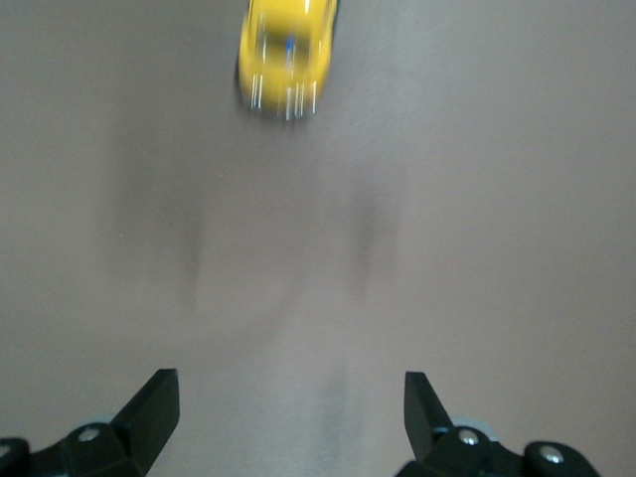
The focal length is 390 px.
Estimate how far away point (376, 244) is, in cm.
21.4
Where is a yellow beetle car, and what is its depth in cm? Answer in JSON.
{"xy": [283, 60], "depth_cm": 17.2}
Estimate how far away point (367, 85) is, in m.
0.213
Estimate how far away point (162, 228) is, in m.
0.204
